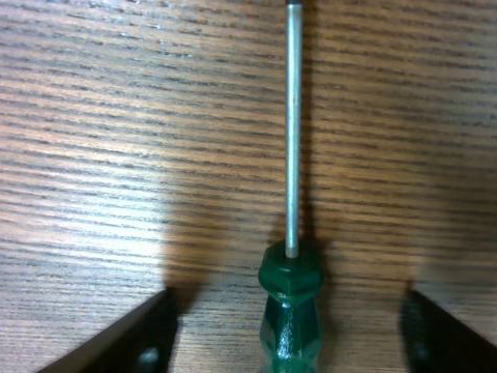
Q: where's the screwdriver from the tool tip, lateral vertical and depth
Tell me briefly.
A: Approximately 0.0 cm right, 2.1 cm up and 1.2 cm back.
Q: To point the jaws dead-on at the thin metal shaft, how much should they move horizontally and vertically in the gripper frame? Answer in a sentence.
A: Move 0.1 cm right and 6.9 cm up.
